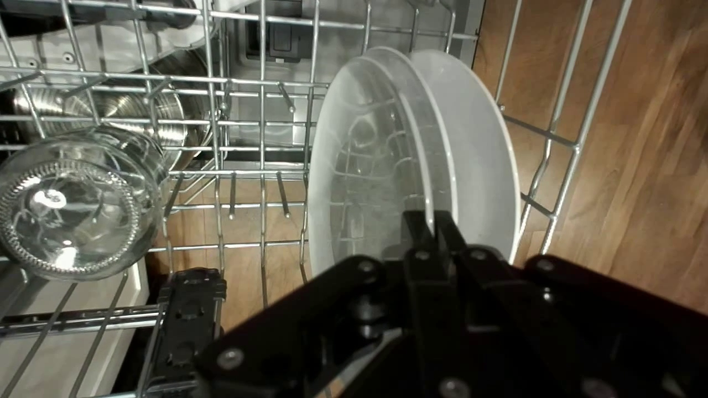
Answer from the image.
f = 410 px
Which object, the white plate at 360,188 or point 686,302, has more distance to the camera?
Point 686,302.
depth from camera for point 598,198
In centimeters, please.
125.3 centimeters.
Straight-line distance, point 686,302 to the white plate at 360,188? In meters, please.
1.826 meters.
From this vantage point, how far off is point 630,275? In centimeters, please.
142.3 centimeters.
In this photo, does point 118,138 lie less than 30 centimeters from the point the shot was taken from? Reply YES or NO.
YES.
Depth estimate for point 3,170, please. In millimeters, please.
191 millimeters.
